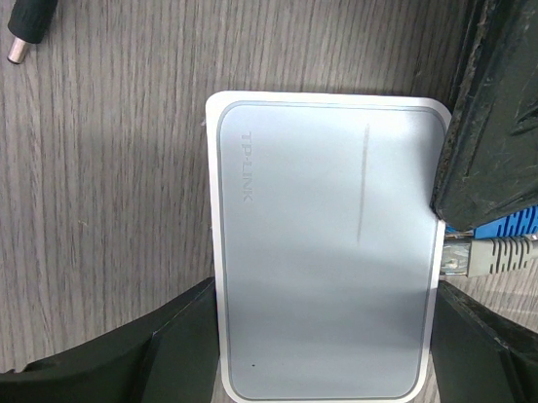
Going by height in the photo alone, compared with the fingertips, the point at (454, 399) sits lower.
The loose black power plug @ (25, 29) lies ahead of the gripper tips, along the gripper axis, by 1.3 inches.
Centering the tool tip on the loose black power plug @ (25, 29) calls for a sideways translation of 3.1 inches to the left.
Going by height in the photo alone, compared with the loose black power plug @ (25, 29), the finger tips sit lower.
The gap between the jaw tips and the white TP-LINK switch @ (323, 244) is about 1.1 inches.
